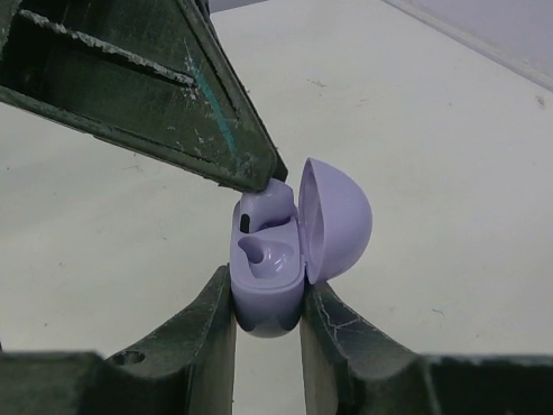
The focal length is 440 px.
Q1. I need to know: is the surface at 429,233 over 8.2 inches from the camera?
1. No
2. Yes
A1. 2. Yes

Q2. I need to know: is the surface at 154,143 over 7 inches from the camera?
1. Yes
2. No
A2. 2. No

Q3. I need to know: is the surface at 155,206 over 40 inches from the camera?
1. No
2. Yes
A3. 1. No

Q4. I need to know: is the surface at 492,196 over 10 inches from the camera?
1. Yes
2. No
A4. 1. Yes

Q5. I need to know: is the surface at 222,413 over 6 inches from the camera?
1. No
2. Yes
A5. 1. No

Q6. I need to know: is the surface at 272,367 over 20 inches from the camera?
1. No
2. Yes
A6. 1. No

